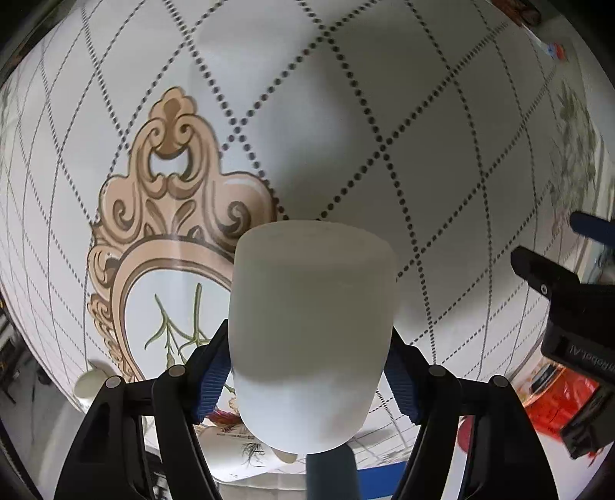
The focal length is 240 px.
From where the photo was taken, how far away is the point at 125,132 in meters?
0.095

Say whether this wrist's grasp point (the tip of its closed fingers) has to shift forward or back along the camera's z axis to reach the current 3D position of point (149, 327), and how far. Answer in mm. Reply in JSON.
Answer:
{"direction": "forward", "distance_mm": 34}

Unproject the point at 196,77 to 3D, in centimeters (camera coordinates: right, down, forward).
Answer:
(-5.5, -9.3, 8.3)

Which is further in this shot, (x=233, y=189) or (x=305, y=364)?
(x=233, y=189)

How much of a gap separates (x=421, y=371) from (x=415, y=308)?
8.4cm

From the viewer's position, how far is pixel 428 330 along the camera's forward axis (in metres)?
0.161

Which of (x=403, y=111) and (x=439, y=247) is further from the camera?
(x=439, y=247)

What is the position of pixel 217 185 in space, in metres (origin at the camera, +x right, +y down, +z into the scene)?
(-0.046, -0.039, 0.114)

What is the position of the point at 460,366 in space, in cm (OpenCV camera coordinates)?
(17.1, 11.9, 19.7)

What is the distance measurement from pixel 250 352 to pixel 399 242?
0.099 metres

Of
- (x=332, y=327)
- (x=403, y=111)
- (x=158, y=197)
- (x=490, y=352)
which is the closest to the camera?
(x=332, y=327)

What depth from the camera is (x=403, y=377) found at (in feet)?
0.251

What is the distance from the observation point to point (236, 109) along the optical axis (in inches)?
3.71

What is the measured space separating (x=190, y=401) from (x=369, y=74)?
0.155 meters

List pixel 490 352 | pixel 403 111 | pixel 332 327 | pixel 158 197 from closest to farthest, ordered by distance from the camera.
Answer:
pixel 332 327, pixel 403 111, pixel 158 197, pixel 490 352

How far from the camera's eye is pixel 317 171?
11.0 centimetres

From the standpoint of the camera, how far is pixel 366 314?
0.073m

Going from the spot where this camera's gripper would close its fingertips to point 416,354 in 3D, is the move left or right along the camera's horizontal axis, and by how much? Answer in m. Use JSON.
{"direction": "right", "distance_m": 0.044}

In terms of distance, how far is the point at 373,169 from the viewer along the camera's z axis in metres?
0.109

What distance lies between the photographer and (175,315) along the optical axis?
0.156 m

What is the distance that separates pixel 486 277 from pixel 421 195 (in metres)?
0.092

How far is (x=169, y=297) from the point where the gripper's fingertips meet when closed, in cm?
10.1

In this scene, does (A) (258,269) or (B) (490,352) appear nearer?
(A) (258,269)

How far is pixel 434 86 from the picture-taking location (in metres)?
0.085

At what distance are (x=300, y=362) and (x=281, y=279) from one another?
0.029 meters

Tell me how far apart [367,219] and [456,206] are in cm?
5.7

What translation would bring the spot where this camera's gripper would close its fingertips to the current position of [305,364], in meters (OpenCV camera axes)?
(-0.001, -0.001, -0.056)
